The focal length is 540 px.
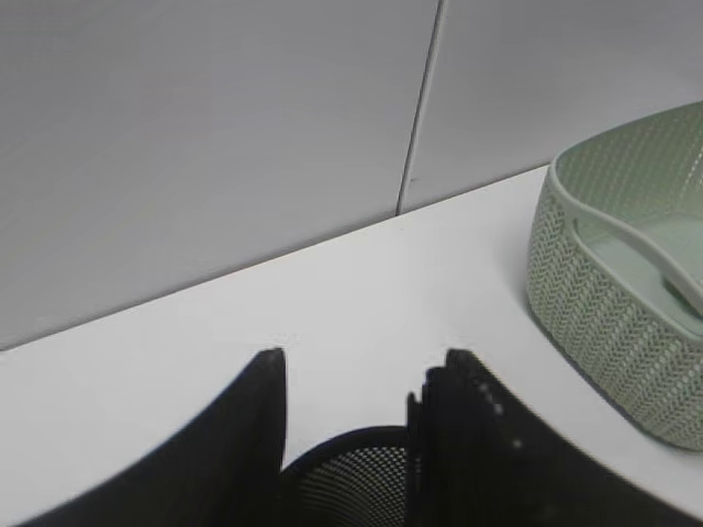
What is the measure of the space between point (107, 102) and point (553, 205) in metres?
0.20

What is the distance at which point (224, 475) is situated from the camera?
0.236 ft

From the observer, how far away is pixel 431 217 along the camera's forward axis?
0.36 m

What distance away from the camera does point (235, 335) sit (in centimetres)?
28.1

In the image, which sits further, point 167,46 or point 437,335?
point 437,335

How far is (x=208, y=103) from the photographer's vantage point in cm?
23.5

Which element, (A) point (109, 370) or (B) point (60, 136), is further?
(A) point (109, 370)

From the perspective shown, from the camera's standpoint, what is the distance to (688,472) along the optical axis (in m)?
0.25

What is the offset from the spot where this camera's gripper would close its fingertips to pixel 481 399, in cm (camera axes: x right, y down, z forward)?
(2.0, -0.9, -2.6)

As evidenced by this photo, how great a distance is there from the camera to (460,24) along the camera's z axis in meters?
0.28

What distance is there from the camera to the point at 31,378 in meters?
0.26

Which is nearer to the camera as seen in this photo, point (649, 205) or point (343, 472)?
point (343, 472)

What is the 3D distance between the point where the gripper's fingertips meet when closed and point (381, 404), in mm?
148

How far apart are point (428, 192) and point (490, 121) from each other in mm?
60

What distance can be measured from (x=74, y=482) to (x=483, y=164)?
0.981 feet

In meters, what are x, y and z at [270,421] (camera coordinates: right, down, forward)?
(-0.015, 0.033, 0.101)

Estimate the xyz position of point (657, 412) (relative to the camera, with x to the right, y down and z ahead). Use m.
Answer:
(0.137, 0.075, 0.244)

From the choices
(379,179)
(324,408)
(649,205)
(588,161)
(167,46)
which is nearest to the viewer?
(167,46)

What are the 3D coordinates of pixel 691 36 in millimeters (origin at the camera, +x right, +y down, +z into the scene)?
(252, -154, 404)

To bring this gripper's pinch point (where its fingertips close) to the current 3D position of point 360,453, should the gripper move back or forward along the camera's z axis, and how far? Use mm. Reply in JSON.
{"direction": "forward", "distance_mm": 25}

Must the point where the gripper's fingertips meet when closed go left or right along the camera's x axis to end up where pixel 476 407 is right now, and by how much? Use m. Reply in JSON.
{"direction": "right", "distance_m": 0.018}

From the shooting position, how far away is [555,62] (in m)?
0.34

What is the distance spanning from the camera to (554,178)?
249 mm

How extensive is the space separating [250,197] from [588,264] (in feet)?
0.55

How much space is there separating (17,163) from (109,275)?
0.249 feet

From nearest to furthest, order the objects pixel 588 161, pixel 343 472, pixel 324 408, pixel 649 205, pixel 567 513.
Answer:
pixel 567 513 → pixel 343 472 → pixel 324 408 → pixel 588 161 → pixel 649 205

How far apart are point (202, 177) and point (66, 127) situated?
63mm
